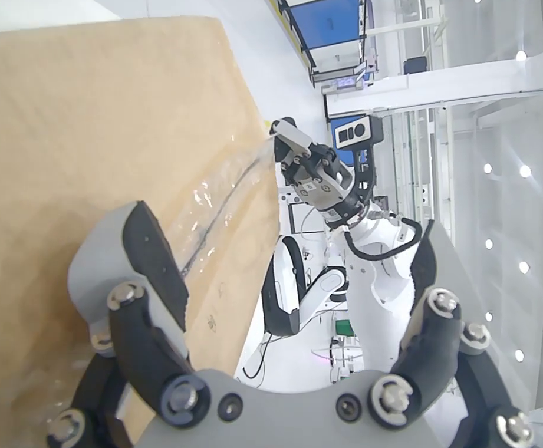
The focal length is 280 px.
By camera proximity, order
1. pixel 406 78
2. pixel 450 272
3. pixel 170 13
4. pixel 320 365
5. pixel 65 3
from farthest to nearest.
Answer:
pixel 406 78 > pixel 320 365 > pixel 170 13 > pixel 65 3 > pixel 450 272

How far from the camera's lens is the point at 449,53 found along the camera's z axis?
5199 mm

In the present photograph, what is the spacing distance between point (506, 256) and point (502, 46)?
4216 millimetres

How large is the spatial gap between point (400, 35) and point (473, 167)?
3.34 meters

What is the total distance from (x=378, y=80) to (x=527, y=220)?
4159mm

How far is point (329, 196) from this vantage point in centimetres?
34.2

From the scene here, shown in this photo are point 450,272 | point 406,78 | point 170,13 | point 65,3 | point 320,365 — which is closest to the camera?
point 450,272

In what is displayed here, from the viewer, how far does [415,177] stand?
6728 mm

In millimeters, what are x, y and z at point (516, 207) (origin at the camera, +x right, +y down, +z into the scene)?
(4944, -322, 5214)

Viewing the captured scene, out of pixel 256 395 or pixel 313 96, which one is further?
pixel 313 96

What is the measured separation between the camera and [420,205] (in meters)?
6.78

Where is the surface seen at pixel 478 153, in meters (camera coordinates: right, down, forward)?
(4.653, -1.579, 5.882)

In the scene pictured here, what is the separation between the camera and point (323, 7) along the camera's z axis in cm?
332.9

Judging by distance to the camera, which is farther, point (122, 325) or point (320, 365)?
point (320, 365)

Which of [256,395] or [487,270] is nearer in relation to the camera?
[256,395]

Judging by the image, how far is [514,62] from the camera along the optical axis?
4.51 metres

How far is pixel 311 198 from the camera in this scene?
1.181ft

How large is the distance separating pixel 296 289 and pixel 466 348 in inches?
85.10

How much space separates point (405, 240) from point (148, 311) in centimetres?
37.6

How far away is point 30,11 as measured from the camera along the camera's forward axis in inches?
9.27

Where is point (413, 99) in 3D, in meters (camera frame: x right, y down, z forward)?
(2.988, -2.631, 5.583)

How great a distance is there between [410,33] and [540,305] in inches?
242.27

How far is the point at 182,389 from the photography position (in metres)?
0.06
